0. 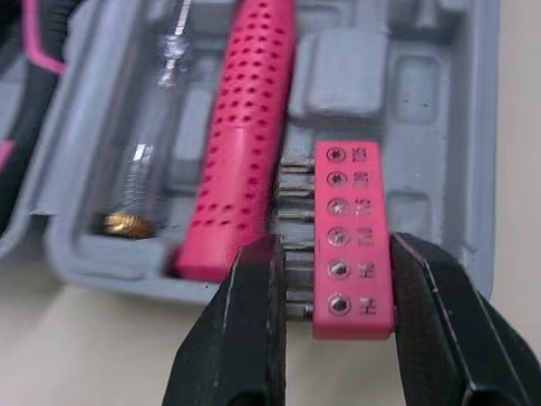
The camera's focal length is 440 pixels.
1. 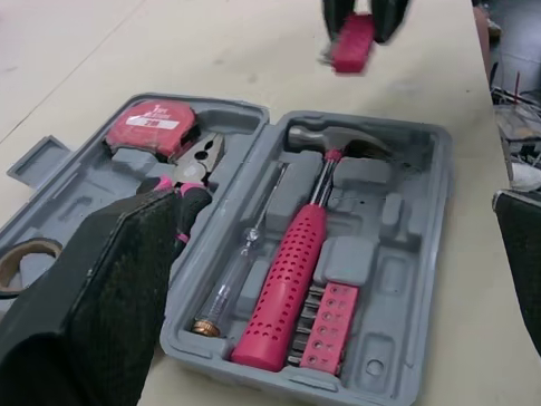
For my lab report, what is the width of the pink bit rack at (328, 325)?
0.6 inches

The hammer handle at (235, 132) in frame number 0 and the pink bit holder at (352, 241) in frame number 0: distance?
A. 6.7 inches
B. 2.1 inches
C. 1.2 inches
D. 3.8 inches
B

